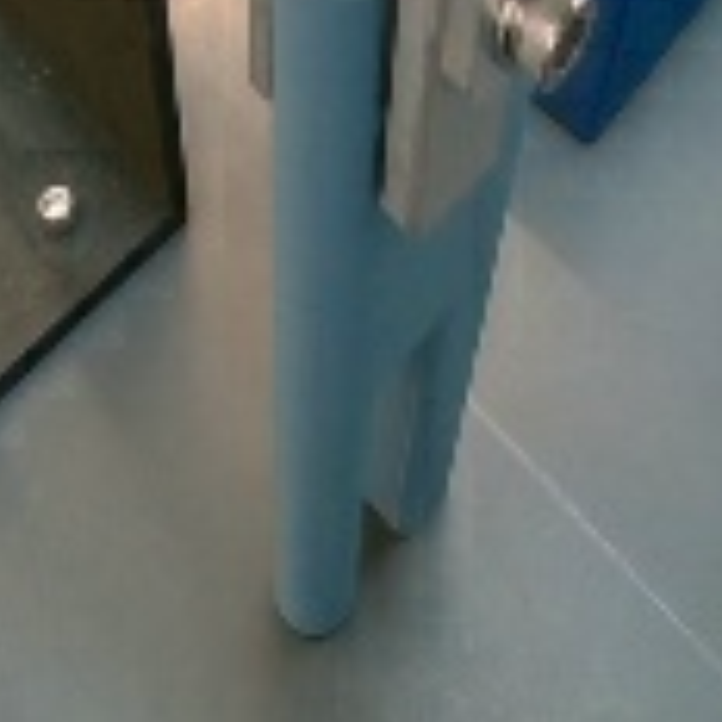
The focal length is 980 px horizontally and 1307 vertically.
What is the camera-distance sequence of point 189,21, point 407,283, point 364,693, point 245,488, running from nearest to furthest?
point 407,283, point 364,693, point 245,488, point 189,21

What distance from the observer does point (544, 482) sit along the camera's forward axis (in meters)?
0.263

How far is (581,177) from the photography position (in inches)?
12.13

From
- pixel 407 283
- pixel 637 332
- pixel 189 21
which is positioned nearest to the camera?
pixel 407 283

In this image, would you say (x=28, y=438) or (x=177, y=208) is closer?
(x=28, y=438)

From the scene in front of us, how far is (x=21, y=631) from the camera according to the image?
238 millimetres

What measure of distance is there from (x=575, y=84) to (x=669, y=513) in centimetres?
10.4

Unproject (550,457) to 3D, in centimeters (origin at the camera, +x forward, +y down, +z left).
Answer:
(26.7, 1.9, -5.1)

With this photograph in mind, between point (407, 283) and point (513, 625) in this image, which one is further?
point (513, 625)

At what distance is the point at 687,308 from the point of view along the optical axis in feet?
0.950

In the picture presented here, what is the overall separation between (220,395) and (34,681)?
7.4 cm

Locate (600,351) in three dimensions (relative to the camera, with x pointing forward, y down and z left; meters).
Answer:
(0.282, -0.002, -0.068)

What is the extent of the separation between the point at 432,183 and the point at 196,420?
5.61 inches

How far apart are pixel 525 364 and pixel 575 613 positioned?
0.182 ft

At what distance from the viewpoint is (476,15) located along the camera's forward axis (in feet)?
0.386

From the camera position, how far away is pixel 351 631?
24.3cm

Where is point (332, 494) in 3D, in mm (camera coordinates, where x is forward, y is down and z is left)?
(199, 20, 6)

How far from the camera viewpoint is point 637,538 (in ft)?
0.846

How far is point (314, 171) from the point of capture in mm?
140

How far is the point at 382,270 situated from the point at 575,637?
0.116 metres

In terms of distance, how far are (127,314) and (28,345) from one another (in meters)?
0.029

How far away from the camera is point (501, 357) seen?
0.279 metres
